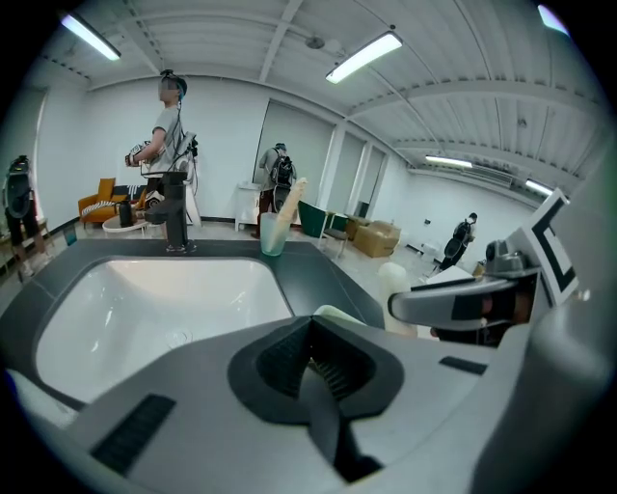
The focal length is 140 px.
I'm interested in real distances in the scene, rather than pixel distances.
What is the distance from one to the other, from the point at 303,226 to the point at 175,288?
102.40 inches

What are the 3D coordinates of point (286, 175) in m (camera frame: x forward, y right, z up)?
(1.776, -0.282, 0.918)

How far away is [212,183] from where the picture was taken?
2.13 m

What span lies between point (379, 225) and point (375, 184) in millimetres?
1699

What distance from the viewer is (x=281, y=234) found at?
0.35 m

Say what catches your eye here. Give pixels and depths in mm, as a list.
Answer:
- soap [394,282]: 122 mm

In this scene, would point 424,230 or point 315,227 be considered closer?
point 315,227

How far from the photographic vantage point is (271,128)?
7.221 ft

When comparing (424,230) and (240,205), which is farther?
(424,230)

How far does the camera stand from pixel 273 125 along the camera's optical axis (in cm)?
219.0

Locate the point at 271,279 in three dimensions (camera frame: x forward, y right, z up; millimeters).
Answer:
(288, -76, -69)

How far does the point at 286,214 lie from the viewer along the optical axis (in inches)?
12.92

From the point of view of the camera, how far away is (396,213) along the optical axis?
14.129ft

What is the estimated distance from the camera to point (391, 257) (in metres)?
2.83

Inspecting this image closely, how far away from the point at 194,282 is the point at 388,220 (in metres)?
4.96

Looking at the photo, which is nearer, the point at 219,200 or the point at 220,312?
the point at 220,312

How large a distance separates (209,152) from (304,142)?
1.76 metres

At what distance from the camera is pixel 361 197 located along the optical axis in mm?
3664
